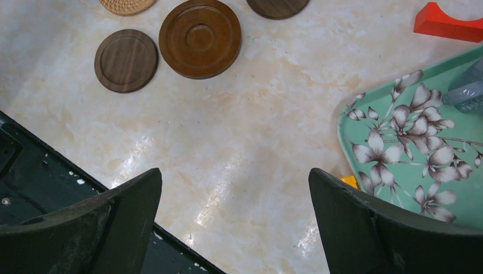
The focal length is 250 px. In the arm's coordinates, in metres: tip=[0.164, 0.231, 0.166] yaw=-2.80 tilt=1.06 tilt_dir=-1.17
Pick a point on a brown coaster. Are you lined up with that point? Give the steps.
Brown coaster: at (200, 32)
Where the gripper would land, going straight down: (250, 178)
Gap right in the image: about -0.065 m
Gap up in the image: about 0.190 m
Image right, in the arm's axes = (cos(yaw), sin(yaw)) = (cos(-2.80), sin(-2.80)) = (-0.942, -0.335)
Image up, in the arm's axes = (-sin(yaw), cos(yaw)) = (0.335, -0.942)
Move = gap right * image right + gap up * image up = -0.065 * (-0.942, -0.335) + 0.190 * (0.335, -0.942) = (0.125, -0.157) m
Goal = tip + move = (0.164, 0.231) + (0.125, -0.157) = (0.289, 0.074) m
Length of the move = sqrt(0.125^2 + (-0.157)^2) = 0.201 m
Lined up (within 0.02 m)? 0.201 >= 0.02, so no
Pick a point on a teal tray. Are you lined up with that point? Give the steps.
Teal tray: at (411, 141)
Where the gripper would land, going straight down: (250, 178)
Gap right in the image: about 0.188 m
Gap up in the image: about 0.043 m
Image right, in the arm's axes = (cos(yaw), sin(yaw)) = (cos(-2.80), sin(-2.80)) = (-0.942, -0.335)
Image up, in the arm's axes = (-sin(yaw), cos(yaw)) = (0.335, -0.942)
Move = gap right * image right + gap up * image up = 0.188 * (-0.942, -0.335) + 0.043 * (0.335, -0.942) = (-0.163, -0.103) m
Goal = tip + move = (0.164, 0.231) + (-0.163, -0.103) = (0.001, 0.128) m
Length of the move = sqrt((-0.163)^2 + (-0.103)^2) = 0.193 m
Lined up (within 0.02 m)? 0.193 >= 0.02, so no
